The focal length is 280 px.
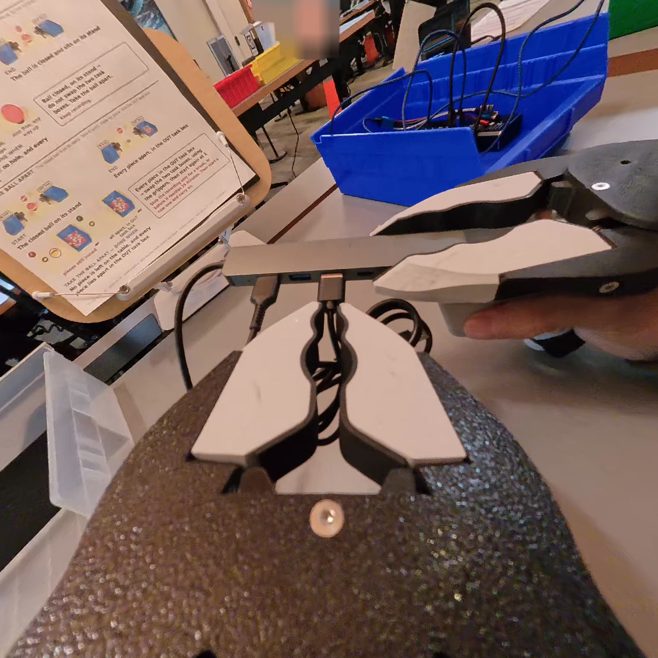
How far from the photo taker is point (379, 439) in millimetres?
67

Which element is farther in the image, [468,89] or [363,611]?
[468,89]

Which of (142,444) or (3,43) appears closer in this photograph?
(142,444)

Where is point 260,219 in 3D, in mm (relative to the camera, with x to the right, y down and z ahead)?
(-144, -232, 584)

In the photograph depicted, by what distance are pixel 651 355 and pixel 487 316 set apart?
0.092 m

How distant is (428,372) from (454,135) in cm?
27.3

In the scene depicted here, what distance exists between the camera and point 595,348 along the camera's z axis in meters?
0.194

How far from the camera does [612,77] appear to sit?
1.263 ft

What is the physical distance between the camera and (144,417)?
0.344 meters

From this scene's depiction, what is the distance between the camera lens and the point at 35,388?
358 millimetres

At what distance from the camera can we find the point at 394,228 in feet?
0.530

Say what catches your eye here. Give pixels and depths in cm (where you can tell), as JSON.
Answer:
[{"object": "black usb cable", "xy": [332, 293]}, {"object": "blue bin", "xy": [463, 142], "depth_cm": 25.6}, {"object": "clear plastic box", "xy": [71, 409]}, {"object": "grey usb hub", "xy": [313, 253], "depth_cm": 15.7}]

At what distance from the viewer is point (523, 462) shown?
6.2 cm

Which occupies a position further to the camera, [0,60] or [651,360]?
[0,60]

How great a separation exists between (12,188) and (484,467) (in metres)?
0.492

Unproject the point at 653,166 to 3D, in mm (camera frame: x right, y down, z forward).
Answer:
(143, -72, 122)

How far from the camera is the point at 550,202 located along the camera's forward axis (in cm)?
14.3

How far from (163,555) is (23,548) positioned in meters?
0.421
